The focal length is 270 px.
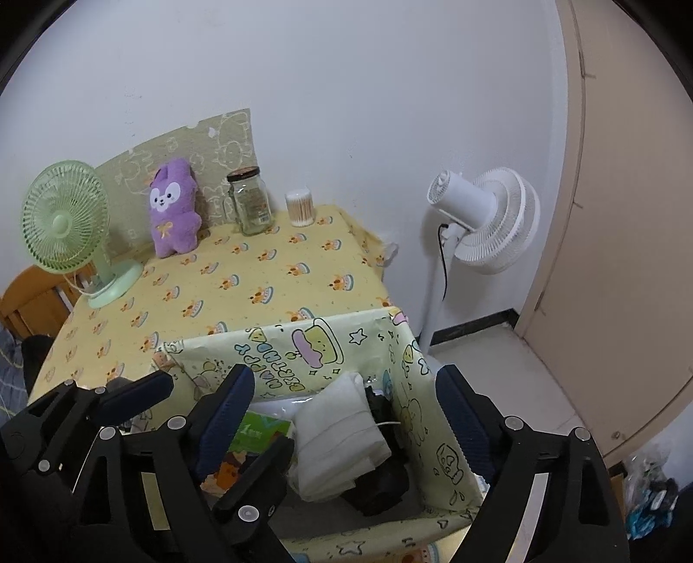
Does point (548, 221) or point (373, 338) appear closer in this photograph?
point (373, 338)

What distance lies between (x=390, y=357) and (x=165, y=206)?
553 mm

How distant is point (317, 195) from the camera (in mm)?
635

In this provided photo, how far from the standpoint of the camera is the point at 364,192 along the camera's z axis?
2.159ft

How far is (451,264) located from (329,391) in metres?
0.569

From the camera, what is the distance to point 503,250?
0.494 m

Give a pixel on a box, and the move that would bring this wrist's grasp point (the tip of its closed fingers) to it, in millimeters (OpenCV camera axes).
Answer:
[302,346], offset (-31, 0, 60)

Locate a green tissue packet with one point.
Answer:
(259,433)

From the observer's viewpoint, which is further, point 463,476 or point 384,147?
point 384,147

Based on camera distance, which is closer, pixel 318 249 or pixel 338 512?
pixel 338 512

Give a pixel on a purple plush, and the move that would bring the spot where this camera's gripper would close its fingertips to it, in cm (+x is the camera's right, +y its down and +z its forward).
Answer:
(173, 212), offset (-37.0, -21.7, 34.0)

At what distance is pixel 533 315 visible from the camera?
1.014 meters

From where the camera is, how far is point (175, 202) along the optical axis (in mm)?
466

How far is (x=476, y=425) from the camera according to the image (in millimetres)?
71

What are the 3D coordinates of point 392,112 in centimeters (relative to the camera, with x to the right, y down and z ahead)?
(11.9, -45.2, 53.6)

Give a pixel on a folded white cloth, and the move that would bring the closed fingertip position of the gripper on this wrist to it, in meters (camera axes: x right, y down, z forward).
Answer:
[341,438], offset (-0.003, 0.050, 0.018)

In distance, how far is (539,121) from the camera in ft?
1.887

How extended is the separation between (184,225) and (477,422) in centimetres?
60.5

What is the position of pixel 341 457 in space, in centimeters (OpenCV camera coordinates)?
(-0.1, 9.4, 13.6)

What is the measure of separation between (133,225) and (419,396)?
770 millimetres

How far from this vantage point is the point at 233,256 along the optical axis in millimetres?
474
